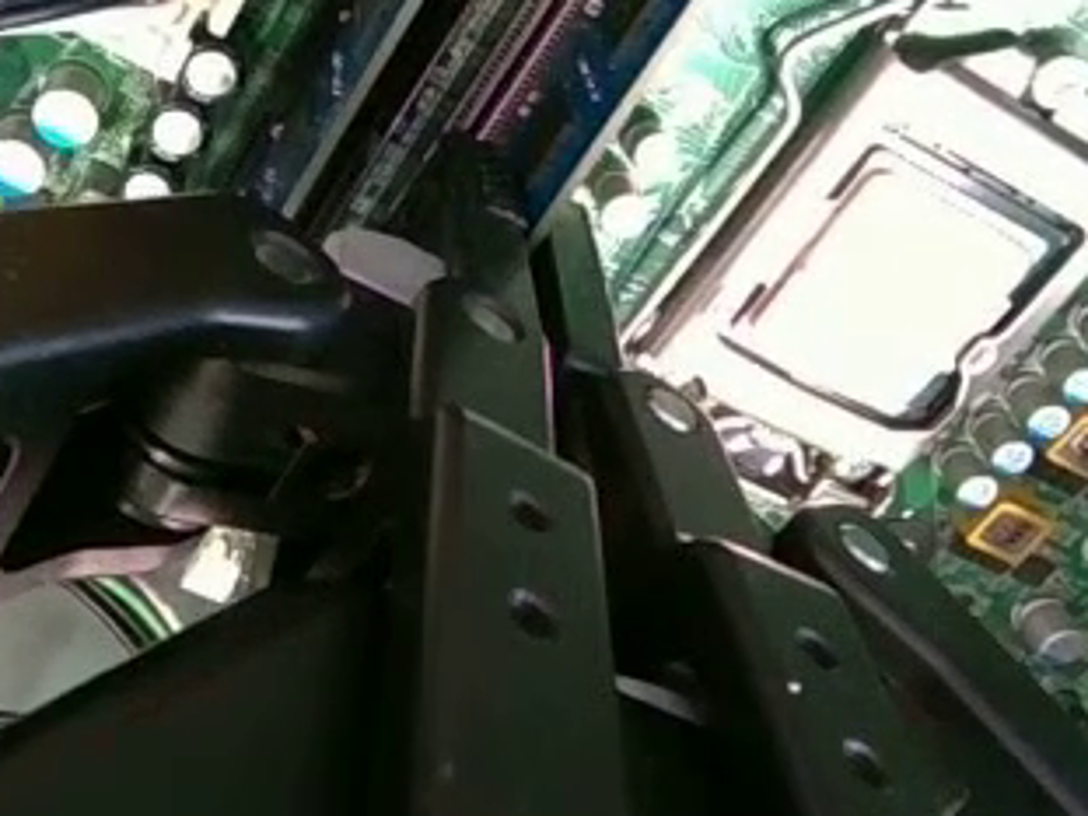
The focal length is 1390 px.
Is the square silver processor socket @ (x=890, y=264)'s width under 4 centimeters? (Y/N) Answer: N
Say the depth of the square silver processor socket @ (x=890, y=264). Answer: Approx. 18.4 centimeters
